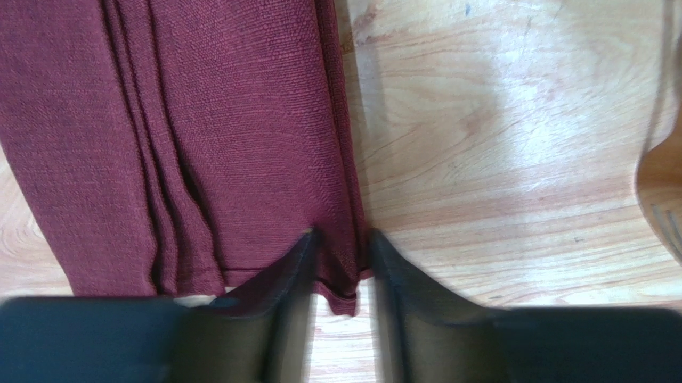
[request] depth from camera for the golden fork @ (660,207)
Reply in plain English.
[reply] That's 11.8 centimetres.
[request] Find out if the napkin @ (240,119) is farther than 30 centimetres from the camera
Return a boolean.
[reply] false
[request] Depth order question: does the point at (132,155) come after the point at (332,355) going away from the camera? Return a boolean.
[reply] false
